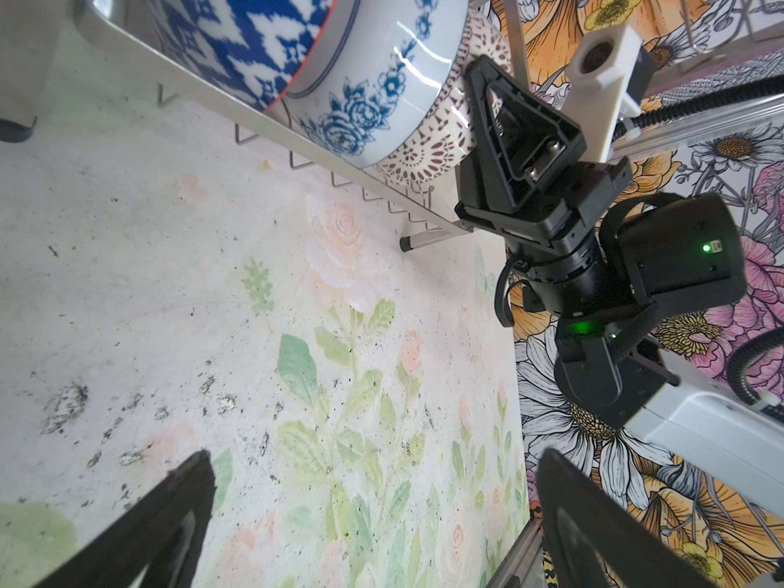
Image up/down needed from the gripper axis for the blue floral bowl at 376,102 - Up.
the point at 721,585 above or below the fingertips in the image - Below.
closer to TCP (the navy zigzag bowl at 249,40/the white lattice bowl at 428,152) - The navy zigzag bowl.
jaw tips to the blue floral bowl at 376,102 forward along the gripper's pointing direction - 4 inches.
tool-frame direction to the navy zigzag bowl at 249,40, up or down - Up.
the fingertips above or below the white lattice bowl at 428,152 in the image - Below.
